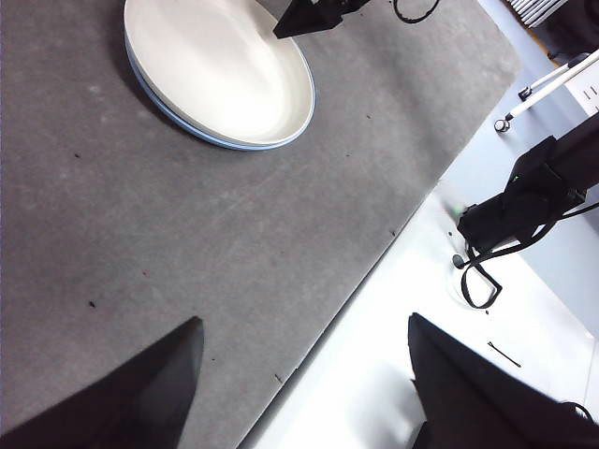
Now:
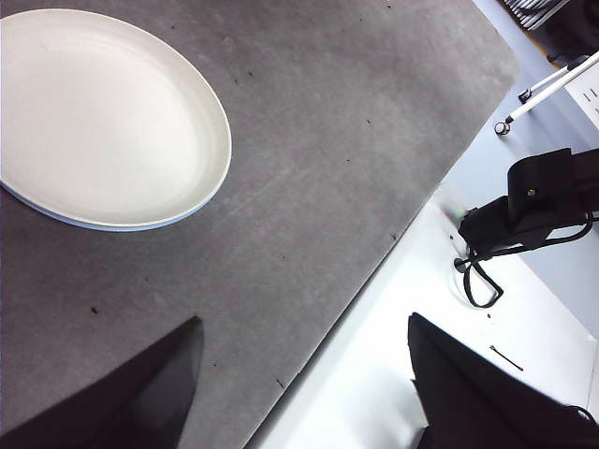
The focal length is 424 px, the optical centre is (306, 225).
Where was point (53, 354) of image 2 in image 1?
[51, 348]
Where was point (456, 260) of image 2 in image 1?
[454, 257]
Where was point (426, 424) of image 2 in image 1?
[425, 420]
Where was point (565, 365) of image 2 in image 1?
[563, 361]
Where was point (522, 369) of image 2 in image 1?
[520, 366]
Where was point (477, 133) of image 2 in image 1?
[477, 129]
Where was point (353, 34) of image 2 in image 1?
[353, 28]
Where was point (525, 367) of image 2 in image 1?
[522, 363]
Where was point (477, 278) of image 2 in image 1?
[476, 275]
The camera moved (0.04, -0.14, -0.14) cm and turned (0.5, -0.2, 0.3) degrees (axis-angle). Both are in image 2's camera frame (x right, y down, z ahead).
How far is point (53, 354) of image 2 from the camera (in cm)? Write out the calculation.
In image 1: (51, 348)
Lens distortion: small
With the camera's turn undone = (51, 348) rotated by (-0.5, 0.2, -0.3) degrees = (53, 353)
Shift in y = 353 - 354 = -1 px, too small to triangulate
Estimated depth ≈ 28.9 cm
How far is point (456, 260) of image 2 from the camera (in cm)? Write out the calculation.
In image 1: (454, 257)
Lens distortion: small
With the camera's turn undone = (454, 257) rotated by (-0.5, 0.2, -0.3) degrees = (456, 260)
Shift in x = 456 - 456 = 0 px, too small to triangulate
Estimated depth ≈ 53.4 cm
